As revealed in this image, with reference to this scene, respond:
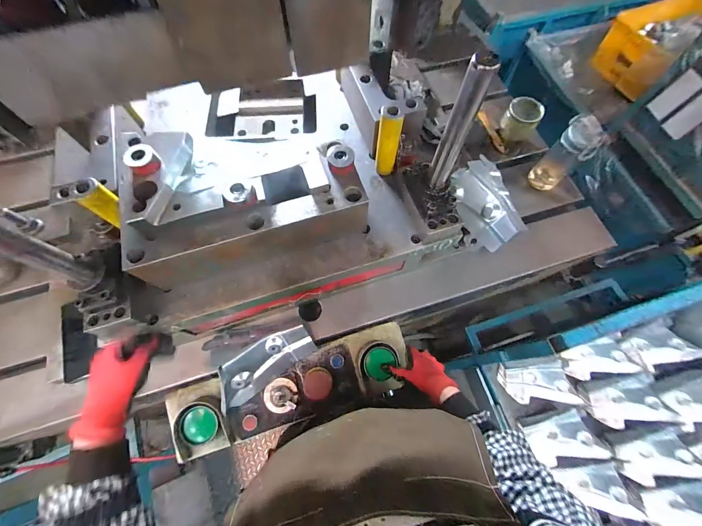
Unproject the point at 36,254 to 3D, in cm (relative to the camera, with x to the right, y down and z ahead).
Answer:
(-39.3, -1.0, 36.9)

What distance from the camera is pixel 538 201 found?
30.25 inches

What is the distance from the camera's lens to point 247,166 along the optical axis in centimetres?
47.1

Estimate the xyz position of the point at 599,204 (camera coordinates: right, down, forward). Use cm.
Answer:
(116.7, -27.3, 138.9)

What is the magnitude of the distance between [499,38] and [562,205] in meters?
1.518

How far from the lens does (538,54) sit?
1688 millimetres

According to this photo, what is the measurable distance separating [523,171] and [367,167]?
44.5 cm

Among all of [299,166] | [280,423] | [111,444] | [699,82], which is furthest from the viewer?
[699,82]

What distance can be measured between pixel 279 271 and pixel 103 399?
286mm

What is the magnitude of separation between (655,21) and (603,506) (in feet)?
7.119

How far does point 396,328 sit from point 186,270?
1.395ft

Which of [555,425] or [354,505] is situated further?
[555,425]

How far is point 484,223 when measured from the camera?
24.26 inches

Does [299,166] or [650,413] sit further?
[650,413]

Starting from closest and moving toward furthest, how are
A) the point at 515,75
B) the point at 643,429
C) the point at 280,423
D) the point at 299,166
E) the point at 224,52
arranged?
the point at 224,52
the point at 299,166
the point at 280,423
the point at 643,429
the point at 515,75

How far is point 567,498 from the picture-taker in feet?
1.060

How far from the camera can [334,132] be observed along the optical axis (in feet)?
2.154

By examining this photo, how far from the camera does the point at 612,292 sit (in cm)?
114.0

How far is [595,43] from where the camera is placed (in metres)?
1.565

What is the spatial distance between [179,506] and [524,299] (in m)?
1.797

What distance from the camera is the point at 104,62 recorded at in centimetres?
23.1

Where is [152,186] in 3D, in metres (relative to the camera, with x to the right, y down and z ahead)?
(-0.287, -0.110, 0.426)

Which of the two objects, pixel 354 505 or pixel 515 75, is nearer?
pixel 354 505
